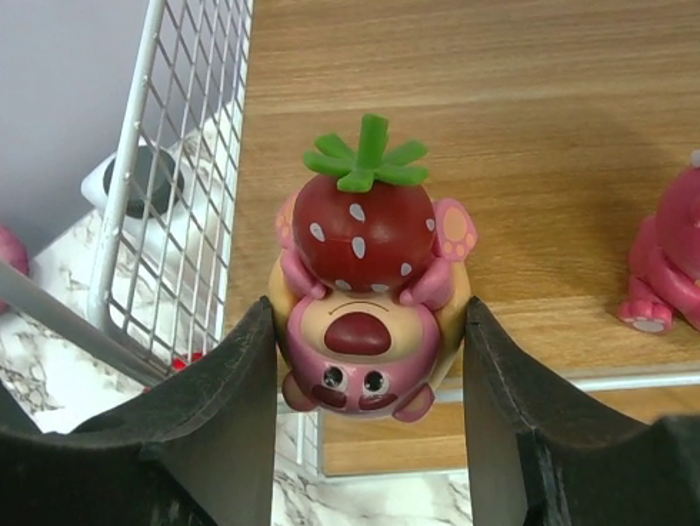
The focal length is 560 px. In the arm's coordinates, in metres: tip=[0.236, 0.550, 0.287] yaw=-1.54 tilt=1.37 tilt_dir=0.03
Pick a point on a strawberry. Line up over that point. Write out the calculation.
Strawberry: pixel (362, 217)
Going straight down, the gripper lands at: (376, 315)
Gap right in the image ≈ -0.002 m
Gap up in the image ≈ 0.004 m
Image right, in the arm's axes = (cos(yaw), sin(yaw)) = (cos(-1.54), sin(-1.54)) = (0.031, -1.000)
Image up, in the arm's axes = (-sin(yaw), cos(yaw)) = (1.000, 0.031)
Move = gap right * image right + gap up * image up = -0.002 * (0.031, -1.000) + 0.004 * (1.000, 0.031) = (0.004, 0.002) m
Target = tip + move = (0.236, 0.550) + (0.004, 0.002) = (0.240, 0.552) m
Distance to move = sqrt(0.004^2 + 0.002^2) = 0.004 m
Lined up to begin with (within 0.02 m)? 0.004 < 0.02, so yes
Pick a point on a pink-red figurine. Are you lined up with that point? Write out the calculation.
Pink-red figurine: pixel (369, 282)
Going straight down, the gripper lands at: (376, 315)
Gap right in the image ≈ 0.000 m
Gap up in the image ≈ -0.005 m (measured in the arm's xy plane; from this camera angle, the point appears above the landing spot)
Image right, in the arm's axes = (cos(yaw), sin(yaw)) = (cos(-1.54), sin(-1.54)) = (0.031, -1.000)
Image up, in the arm's axes = (-sin(yaw), cos(yaw)) = (1.000, 0.031)
Move = gap right * image right + gap up * image up = 0.000 * (0.031, -1.000) + (-0.005) * (1.000, 0.031) = (-0.005, 0.000) m
Target = tip + move = (0.236, 0.550) + (-0.005, 0.000) = (0.231, 0.550) m
Distance to move = sqrt((-0.005)^2 + 0.000^2) = 0.005 m
Lined up (within 0.02 m)? 0.005 < 0.02, so yes
